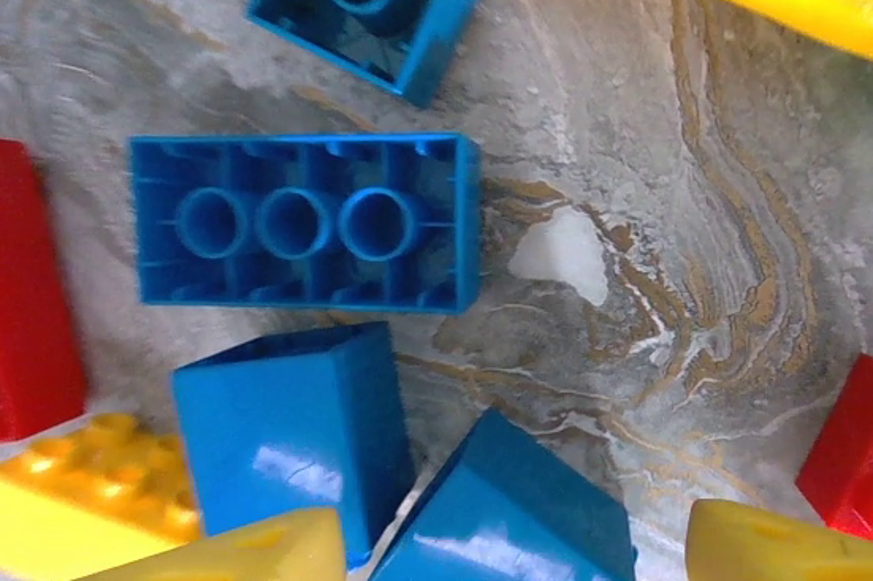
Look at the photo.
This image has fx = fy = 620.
Prompt: From the camera's view, which side of the long blue brick @ (303, 222), left or right, is nearer to the gripper?
Response: right

Prompt: When passing the smooth-sided blue brick @ (507, 554) over to the long blue brick @ (303, 222), does the object travel rightward in the photo?
Response: no

